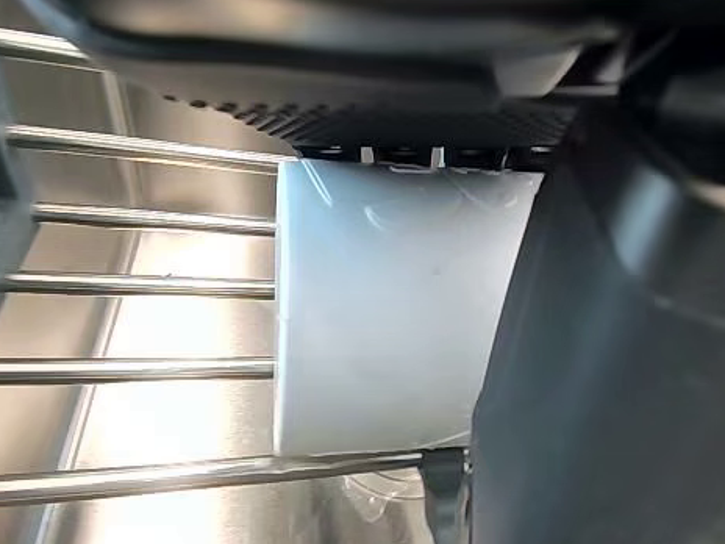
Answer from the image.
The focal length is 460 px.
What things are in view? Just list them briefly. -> White object, metal bars, shiny metal surface, dark gripper parts
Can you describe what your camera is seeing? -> A smooth white object sits against shiny metal bars over a metallic surface, with dark gripper parts close to the camera at the top and right.
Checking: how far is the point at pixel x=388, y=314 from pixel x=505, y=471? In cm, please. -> roughly 3.8 cm
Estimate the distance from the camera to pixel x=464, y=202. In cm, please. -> Estimated at 9.2 cm.
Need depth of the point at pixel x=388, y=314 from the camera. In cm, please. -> Depth: 9.2 cm.
